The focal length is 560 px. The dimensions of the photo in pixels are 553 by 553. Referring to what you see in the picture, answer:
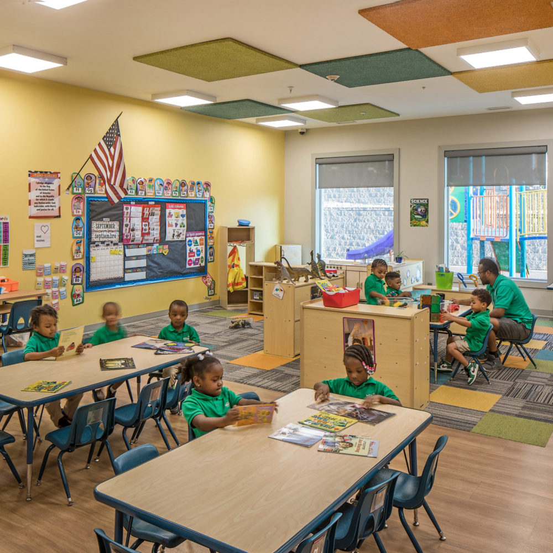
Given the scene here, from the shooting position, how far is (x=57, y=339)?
14.5 ft

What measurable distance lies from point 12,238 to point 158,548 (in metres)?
5.40

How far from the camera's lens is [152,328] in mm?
8227

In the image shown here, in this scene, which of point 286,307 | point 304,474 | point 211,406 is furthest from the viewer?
point 286,307

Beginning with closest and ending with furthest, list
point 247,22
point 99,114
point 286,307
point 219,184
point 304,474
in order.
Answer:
point 304,474
point 247,22
point 286,307
point 99,114
point 219,184

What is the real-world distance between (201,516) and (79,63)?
19.1 feet

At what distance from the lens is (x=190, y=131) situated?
9.48 meters

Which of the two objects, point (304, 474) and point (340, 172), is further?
point (340, 172)

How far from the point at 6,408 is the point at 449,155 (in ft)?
27.5

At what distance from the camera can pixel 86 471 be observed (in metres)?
3.79

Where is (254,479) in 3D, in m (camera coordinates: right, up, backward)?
(-0.09, -0.80, -2.19)

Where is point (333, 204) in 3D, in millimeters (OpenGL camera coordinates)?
(1170, 1478, -11492)

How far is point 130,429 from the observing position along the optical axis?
15.0ft

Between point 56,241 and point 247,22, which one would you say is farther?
point 56,241

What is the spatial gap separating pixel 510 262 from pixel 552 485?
6699mm

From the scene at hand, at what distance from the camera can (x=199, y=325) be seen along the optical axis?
8.56 m

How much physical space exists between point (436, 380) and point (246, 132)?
6595 millimetres

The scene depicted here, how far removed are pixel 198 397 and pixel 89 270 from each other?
5.54 meters

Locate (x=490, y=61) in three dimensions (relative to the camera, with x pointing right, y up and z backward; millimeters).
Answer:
(2252, 2264, -5852)

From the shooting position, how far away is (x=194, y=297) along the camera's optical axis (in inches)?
387

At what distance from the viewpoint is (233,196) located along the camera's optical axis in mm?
10477

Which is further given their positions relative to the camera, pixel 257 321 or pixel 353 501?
pixel 257 321

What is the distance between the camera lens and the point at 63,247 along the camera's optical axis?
24.8 ft
